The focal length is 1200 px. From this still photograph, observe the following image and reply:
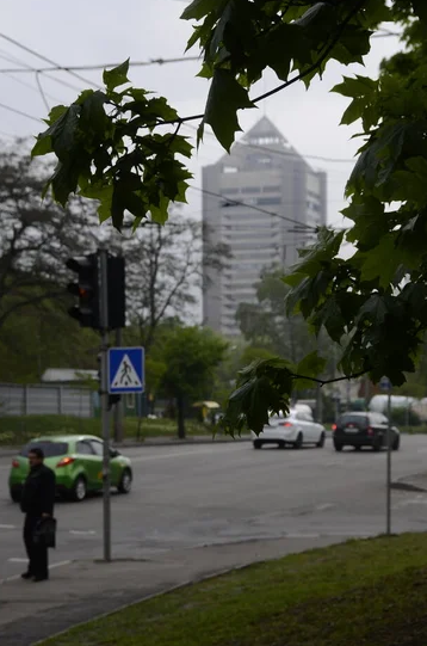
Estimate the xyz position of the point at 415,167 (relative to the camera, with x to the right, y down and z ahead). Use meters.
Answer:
(0.74, -0.57, 4.43)

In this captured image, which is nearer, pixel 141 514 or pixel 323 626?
pixel 323 626

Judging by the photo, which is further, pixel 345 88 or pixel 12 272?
pixel 12 272

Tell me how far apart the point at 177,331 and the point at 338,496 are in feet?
112

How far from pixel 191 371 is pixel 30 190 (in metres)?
14.7

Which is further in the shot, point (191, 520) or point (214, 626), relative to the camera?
point (191, 520)

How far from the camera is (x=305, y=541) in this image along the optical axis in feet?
55.9

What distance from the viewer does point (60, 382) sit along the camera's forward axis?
7586 centimetres

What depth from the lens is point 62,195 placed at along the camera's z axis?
15.0 ft

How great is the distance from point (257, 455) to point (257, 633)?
107 ft

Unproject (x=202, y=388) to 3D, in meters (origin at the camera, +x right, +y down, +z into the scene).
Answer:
(-0.55, 3.17, 58.13)

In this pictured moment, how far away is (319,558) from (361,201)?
936 cm

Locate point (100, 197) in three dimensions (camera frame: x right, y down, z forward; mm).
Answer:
(-479, -532, 5104)

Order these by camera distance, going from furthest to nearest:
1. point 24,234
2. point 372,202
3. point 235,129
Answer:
point 24,234, point 372,202, point 235,129

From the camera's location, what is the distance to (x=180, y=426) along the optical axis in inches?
2271

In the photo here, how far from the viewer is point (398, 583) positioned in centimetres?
900

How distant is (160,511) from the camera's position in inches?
875

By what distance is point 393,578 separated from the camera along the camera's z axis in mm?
9452

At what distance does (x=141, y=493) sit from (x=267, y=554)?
35.5 ft

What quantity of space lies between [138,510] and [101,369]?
8.39m

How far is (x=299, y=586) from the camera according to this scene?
33.9 ft

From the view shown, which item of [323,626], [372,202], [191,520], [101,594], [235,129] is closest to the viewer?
[235,129]

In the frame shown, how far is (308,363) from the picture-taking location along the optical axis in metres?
5.49
